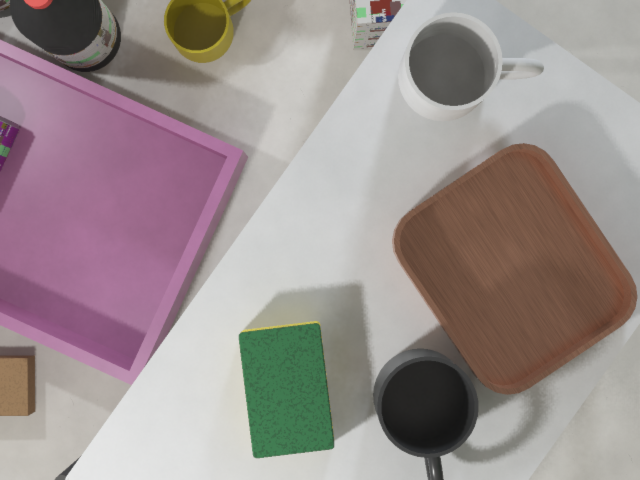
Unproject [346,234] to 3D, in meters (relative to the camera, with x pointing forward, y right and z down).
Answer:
(1.157, 0.021, -0.004)

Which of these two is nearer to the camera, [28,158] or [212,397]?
[212,397]

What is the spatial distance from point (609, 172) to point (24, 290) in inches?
34.37

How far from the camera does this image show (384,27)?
1624 mm

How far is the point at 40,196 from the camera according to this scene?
1784 millimetres

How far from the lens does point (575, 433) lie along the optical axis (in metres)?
1.784

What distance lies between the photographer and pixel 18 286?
1.783 metres

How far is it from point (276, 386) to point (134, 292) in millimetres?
695

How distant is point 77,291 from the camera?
1.783m

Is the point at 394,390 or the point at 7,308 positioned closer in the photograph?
the point at 394,390

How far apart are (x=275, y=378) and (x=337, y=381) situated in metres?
0.062

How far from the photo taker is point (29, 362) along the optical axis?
1.752m

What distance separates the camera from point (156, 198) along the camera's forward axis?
70.22 inches

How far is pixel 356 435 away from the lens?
1.156 metres

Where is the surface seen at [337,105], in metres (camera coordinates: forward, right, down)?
(1.158, 0.014, -0.108)

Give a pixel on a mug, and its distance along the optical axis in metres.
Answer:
(455, 66), 1.154 metres

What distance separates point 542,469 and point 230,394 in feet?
2.411
